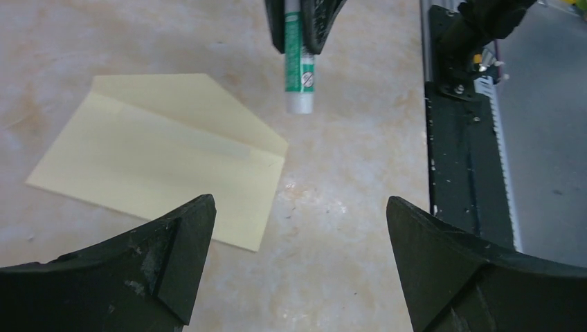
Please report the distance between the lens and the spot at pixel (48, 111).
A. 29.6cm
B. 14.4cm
A. 29.6cm
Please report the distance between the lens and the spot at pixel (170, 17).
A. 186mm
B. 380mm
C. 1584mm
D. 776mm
B. 380mm
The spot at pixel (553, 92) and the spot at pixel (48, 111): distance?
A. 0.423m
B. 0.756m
B. 0.756m
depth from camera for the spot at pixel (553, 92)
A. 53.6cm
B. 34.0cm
A. 53.6cm
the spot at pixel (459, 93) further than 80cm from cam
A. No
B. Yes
A. No
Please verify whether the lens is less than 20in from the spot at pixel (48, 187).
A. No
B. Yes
B. Yes
